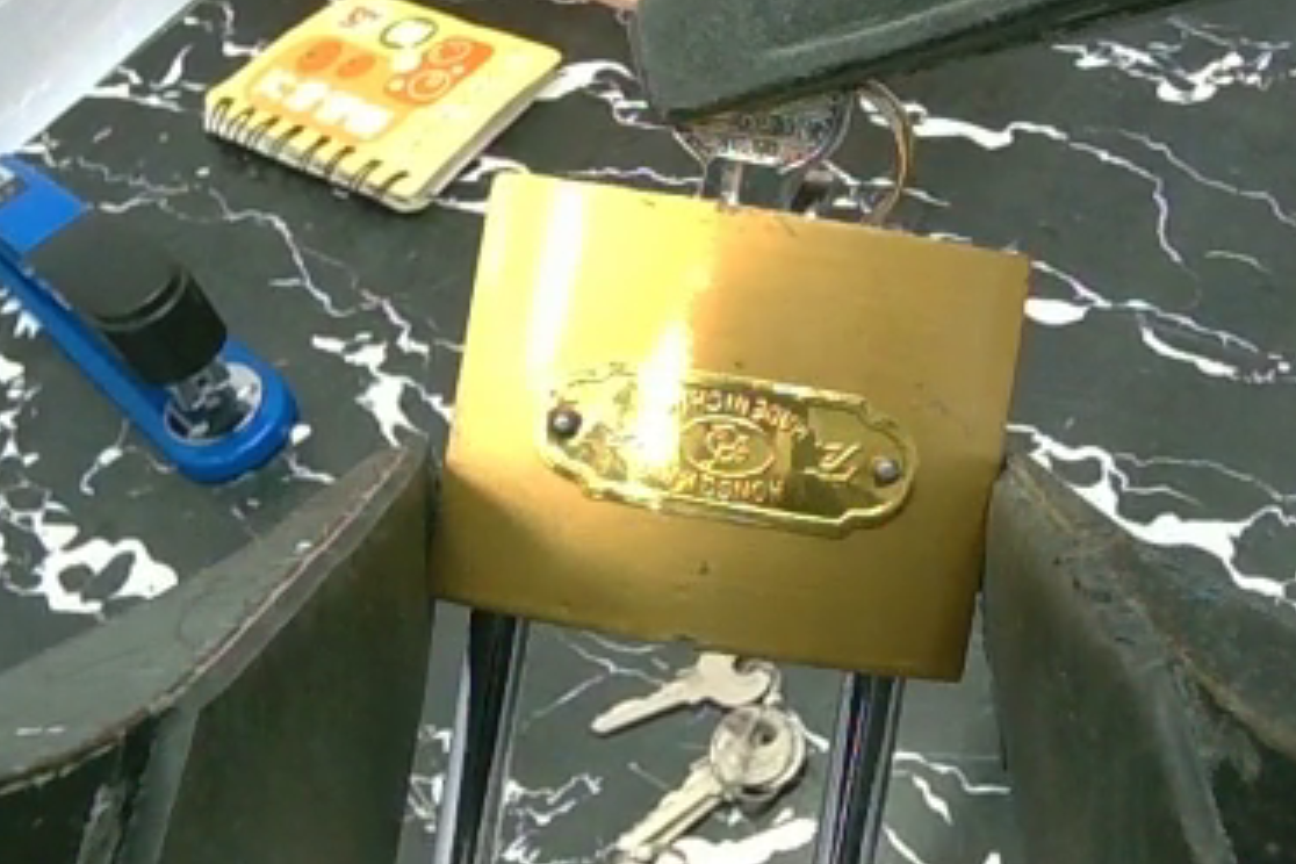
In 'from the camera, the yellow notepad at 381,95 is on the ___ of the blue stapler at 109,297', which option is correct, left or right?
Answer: right
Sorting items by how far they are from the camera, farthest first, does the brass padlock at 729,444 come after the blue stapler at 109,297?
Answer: yes
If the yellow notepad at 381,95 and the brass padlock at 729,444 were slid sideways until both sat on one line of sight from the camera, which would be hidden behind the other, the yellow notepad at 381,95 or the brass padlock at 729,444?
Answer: the yellow notepad
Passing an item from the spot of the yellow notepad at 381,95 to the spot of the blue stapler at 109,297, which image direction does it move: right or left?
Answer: left
